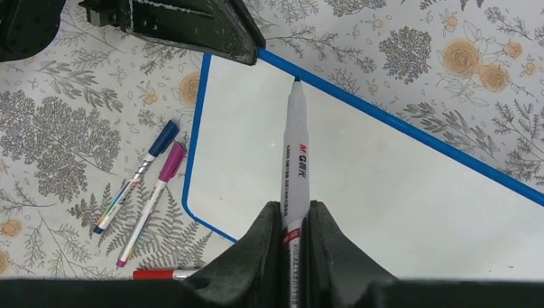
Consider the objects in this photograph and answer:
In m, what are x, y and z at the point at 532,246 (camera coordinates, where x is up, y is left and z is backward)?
(-0.062, -0.177, -0.250)

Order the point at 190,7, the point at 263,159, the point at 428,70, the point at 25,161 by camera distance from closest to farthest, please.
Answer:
the point at 190,7 < the point at 263,159 < the point at 428,70 < the point at 25,161

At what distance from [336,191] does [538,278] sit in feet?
0.52

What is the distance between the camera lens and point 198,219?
40.9 cm

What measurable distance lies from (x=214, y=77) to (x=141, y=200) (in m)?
0.20

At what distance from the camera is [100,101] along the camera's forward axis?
1.440 feet

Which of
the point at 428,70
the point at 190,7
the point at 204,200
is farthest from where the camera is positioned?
the point at 428,70

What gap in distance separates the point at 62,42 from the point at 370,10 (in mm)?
343

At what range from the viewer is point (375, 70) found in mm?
418

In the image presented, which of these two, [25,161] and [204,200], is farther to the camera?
[25,161]

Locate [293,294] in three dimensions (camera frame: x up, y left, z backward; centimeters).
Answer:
(-3.8, -0.6, -10.3)

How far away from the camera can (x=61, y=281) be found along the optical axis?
36 millimetres

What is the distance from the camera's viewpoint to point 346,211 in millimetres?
307

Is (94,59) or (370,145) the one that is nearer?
(370,145)

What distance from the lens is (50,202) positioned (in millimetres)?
433

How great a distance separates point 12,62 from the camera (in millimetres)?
451

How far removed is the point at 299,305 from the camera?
3.95 inches

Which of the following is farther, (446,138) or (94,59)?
(94,59)

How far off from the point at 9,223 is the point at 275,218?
42.5 cm

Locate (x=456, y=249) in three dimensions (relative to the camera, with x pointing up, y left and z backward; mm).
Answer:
(-72, -140, -284)

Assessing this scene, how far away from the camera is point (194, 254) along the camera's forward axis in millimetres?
416

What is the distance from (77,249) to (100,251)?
26 mm

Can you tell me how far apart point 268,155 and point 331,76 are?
0.16m
